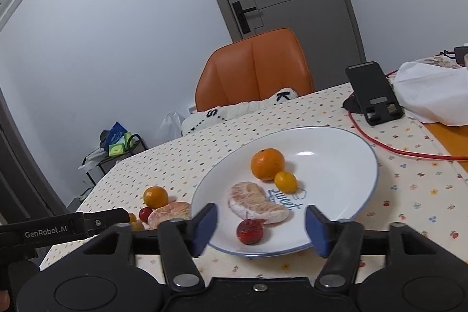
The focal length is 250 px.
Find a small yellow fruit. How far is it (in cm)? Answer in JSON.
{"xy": [285, 181], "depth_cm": 27.2}
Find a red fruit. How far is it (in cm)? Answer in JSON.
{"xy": [250, 231], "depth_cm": 22.3}
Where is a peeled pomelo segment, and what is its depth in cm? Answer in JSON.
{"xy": [256, 204], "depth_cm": 25.7}
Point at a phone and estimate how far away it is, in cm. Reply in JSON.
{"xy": [375, 96], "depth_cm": 36.2}
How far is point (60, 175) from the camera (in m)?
2.11
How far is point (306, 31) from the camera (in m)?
1.56
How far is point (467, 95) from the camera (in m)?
0.22
